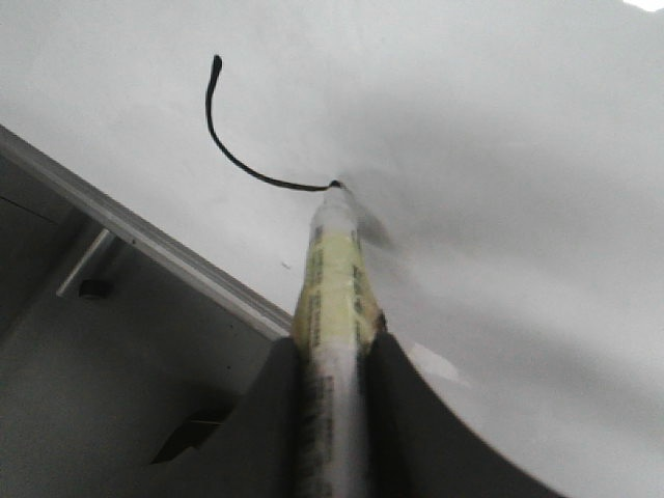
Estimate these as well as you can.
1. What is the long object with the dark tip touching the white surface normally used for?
Writing or drawing
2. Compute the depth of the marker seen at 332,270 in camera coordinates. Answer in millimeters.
~130 millimeters
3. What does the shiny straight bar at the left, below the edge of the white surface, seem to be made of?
It seems to be made of metal.
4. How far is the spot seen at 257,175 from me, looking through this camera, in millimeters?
~201 millimeters
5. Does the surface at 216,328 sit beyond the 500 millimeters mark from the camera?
Yes
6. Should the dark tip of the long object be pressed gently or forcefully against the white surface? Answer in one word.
Gently
